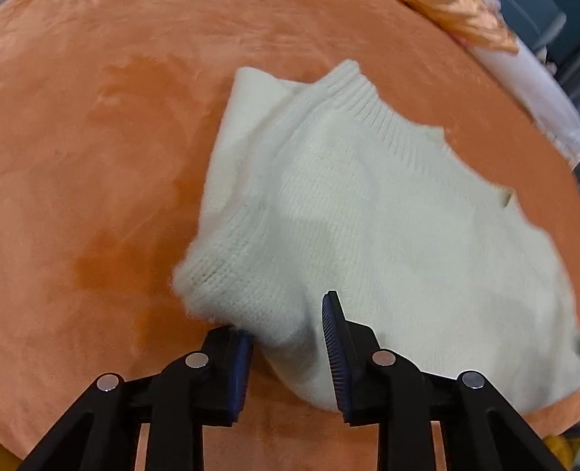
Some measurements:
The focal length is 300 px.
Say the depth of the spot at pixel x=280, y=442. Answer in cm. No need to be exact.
14 centimetres
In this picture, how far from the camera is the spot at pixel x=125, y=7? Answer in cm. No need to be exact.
22 centimetres
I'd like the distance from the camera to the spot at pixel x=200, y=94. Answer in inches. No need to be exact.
8 inches
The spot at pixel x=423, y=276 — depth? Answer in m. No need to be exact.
0.21 metres
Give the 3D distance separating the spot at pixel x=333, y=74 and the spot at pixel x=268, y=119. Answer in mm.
83 millimetres
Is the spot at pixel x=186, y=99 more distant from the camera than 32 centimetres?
no
